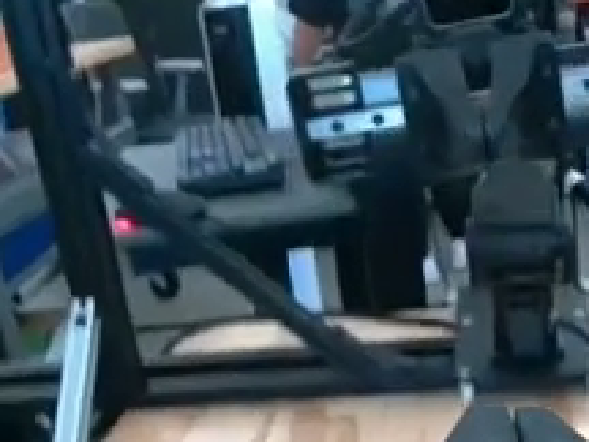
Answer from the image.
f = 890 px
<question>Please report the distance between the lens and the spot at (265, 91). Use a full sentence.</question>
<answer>The distance from the camera to the spot at (265, 91) is 187.3 cm.</answer>
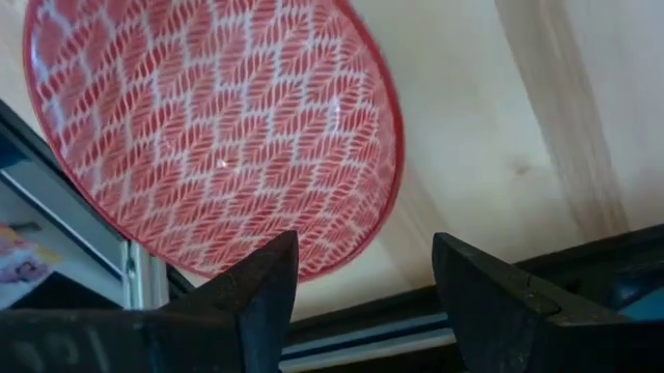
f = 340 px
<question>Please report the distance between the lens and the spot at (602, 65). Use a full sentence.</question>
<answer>The distance from the camera to the spot at (602, 65) is 12.9 cm.</answer>
